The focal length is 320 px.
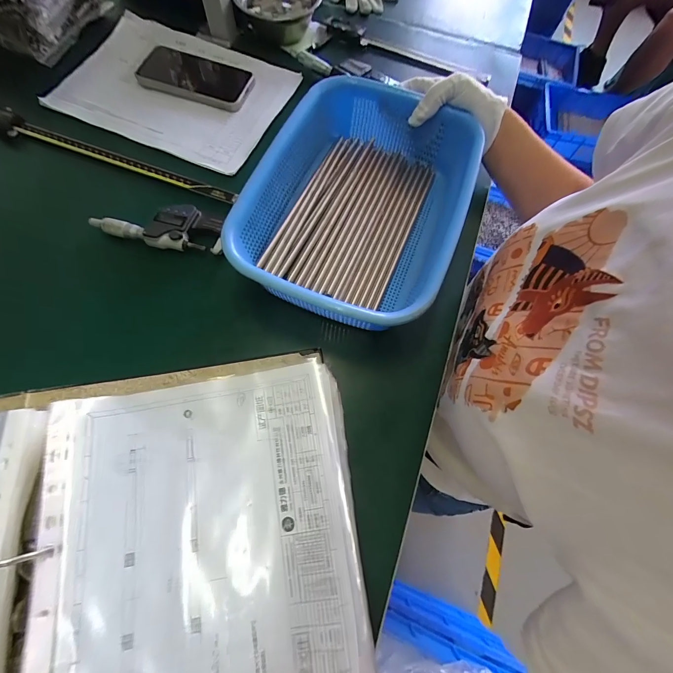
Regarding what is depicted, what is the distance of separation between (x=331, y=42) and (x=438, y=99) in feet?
0.890

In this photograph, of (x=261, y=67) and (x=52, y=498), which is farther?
(x=261, y=67)

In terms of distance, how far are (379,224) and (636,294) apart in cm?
26.5

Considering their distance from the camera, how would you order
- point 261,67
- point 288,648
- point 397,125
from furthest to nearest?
point 261,67, point 397,125, point 288,648

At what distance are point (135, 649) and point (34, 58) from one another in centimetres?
68.5

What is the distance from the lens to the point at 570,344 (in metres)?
0.193

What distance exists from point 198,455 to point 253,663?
15.3cm

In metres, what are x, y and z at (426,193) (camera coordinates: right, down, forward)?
(0.111, -0.177, 0.402)

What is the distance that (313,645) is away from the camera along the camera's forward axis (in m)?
0.231

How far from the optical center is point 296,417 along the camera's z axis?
0.940 ft

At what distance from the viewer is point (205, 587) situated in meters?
0.249

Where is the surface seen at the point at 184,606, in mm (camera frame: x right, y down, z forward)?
(-114, 203, 244)

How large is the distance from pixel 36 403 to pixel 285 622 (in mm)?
294

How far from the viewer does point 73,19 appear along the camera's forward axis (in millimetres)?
457

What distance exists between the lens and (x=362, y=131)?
41.7 centimetres

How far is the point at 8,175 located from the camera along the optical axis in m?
0.425

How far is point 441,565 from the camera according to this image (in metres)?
0.876

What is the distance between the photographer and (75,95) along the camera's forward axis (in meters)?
0.434

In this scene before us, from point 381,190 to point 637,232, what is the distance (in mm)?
275

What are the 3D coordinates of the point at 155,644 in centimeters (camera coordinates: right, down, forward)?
(-13.1, 22.2, 23.5)

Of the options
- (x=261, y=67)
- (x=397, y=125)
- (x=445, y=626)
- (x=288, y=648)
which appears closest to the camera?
(x=288, y=648)

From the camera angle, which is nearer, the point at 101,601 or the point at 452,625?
the point at 101,601

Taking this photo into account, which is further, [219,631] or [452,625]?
[452,625]
